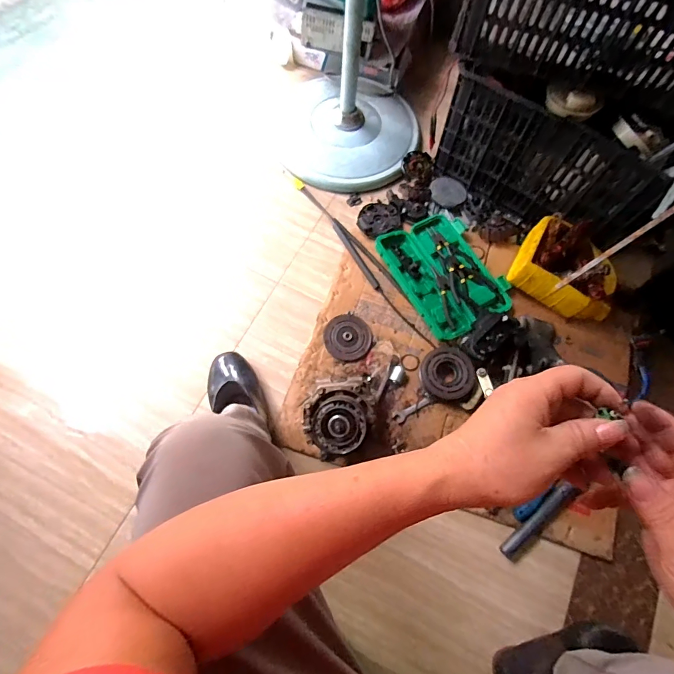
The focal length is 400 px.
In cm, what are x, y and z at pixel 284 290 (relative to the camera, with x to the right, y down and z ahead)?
(-12.0, -10.9, 94.8)

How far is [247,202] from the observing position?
1.09 m

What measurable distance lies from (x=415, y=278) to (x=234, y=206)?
0.53m

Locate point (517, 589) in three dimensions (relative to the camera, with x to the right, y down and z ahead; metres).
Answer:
(0.337, 0.470, 0.740)

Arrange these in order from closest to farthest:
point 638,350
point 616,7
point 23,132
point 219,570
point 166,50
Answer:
point 219,570 → point 616,7 → point 638,350 → point 23,132 → point 166,50

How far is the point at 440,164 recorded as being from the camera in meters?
1.06

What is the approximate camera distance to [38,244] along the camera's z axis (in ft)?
3.46

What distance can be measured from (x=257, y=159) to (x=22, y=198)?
619 mm

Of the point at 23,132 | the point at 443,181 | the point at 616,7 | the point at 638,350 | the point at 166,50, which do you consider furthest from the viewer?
the point at 166,50

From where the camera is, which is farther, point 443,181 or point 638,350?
point 443,181

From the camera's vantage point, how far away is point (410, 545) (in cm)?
75.9

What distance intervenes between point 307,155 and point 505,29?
52.6 cm

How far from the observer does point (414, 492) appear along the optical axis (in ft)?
0.84

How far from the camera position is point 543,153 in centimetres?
87.2

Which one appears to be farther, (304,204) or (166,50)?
(166,50)

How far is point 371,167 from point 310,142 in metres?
0.19

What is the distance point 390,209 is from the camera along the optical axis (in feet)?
3.33

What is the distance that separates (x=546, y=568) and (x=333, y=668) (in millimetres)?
585

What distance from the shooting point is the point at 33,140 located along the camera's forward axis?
1.16 metres

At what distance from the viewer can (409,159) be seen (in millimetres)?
1071

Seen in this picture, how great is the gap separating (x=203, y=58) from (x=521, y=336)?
4.230 ft

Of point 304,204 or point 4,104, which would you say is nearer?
point 304,204

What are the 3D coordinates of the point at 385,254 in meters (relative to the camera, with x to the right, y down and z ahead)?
(0.114, -0.191, 0.934)
